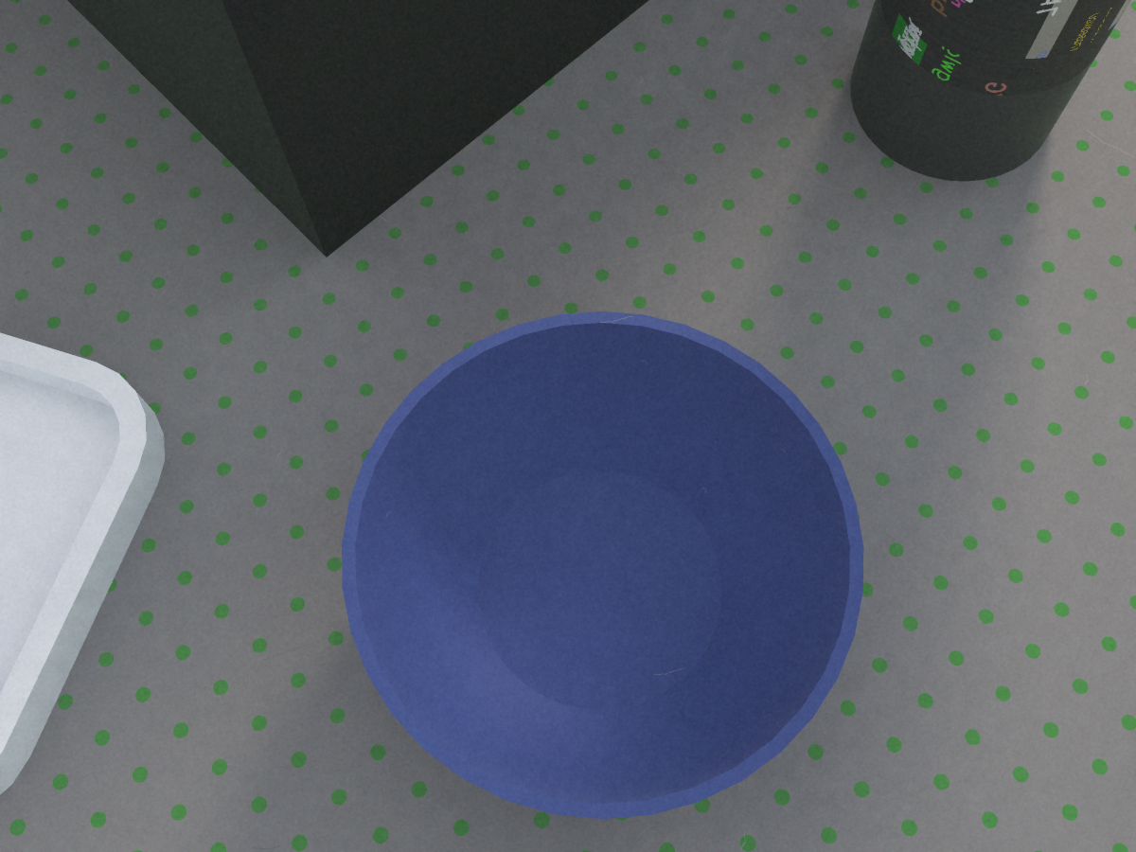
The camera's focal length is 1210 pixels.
The distance from the camera to the bowl at (602, 564) is 30.4 centimetres.
Along the camera's viewing axis, the spot at pixel (561, 401) is 30.4 centimetres out.
In camera coordinates, the spot at pixel (1124, 401) has a depth of 32.2 centimetres.
By my estimate, the spot at pixel (995, 75) is 30.3 centimetres from the camera.
The picture puts the spot at pixel (574, 612) at a depth of 30.0 centimetres.
By my estimate, the spot at pixel (142, 450) is 30.6 centimetres from the camera.
